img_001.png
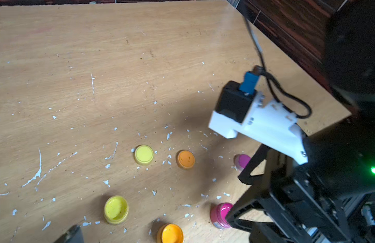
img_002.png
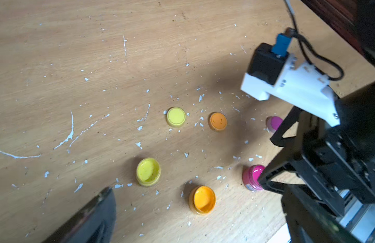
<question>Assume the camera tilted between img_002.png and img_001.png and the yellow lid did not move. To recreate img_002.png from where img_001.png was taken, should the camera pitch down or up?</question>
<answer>Down</answer>
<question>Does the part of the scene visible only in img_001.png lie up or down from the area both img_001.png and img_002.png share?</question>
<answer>Up</answer>
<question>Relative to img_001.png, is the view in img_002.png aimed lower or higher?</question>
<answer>Lower</answer>
